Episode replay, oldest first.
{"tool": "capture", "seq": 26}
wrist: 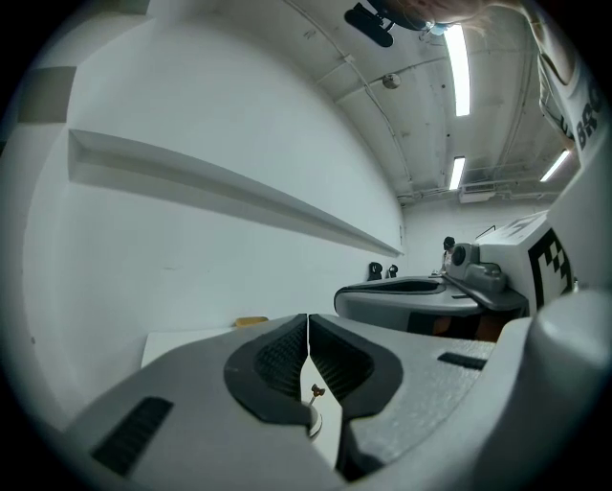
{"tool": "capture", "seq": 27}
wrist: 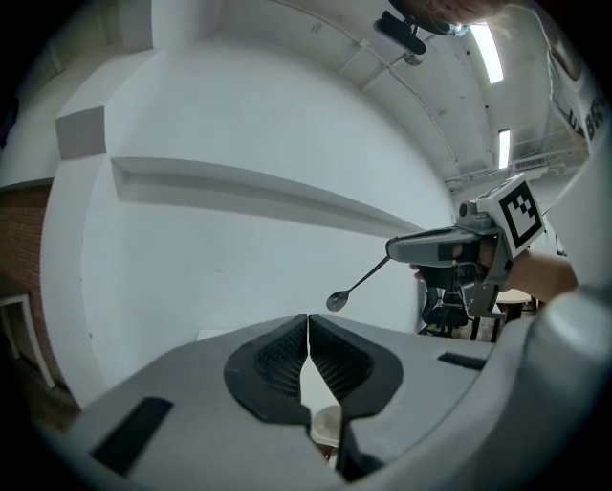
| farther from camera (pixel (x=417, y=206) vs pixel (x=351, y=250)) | pixel (x=417, y=206) |
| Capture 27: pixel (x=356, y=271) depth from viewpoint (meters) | 1.03 |
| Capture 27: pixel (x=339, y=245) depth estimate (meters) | 0.98 |
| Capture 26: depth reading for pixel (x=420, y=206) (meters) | 3.92 |
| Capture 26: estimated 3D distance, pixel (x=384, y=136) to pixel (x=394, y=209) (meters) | 1.78 |
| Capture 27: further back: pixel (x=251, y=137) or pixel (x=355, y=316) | pixel (x=355, y=316) |
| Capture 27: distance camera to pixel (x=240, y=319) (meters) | 0.64 |
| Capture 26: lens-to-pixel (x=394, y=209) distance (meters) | 3.18 |
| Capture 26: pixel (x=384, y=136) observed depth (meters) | 1.96 |
